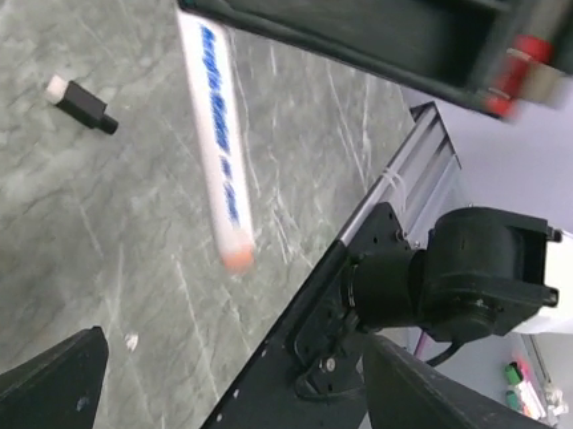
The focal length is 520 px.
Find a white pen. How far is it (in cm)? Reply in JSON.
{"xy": [201, 36], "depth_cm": 13.2}
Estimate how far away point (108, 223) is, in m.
0.290
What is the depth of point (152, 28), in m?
0.326
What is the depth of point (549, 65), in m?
0.129
